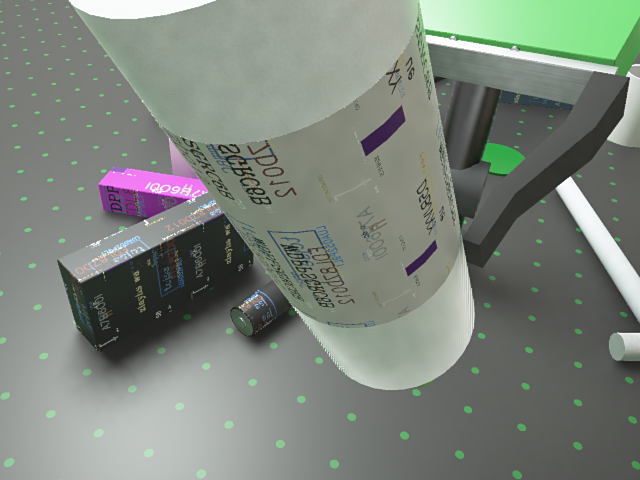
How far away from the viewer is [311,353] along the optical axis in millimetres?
541

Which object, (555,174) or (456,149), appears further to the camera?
(456,149)

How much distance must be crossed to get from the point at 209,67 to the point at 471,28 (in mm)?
212

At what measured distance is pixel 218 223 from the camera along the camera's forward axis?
1.831ft

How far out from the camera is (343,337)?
25.3 cm

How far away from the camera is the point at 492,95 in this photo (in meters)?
0.540

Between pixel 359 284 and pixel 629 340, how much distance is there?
443 mm

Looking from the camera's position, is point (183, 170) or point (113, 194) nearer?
point (113, 194)

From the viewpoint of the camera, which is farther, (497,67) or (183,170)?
(183,170)

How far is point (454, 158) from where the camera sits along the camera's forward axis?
56.4cm

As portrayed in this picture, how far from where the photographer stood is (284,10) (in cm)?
12.2

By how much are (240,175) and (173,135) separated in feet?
0.074

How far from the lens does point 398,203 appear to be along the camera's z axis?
18.6cm

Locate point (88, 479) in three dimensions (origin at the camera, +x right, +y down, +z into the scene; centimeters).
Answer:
(-17.5, 18.1, 43.2)

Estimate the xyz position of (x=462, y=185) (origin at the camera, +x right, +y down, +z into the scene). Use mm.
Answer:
(140, -54, 563)

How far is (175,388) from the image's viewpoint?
500mm

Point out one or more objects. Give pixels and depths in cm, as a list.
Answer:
- box [151, 269]: 52.1 cm

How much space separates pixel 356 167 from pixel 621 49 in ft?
0.573
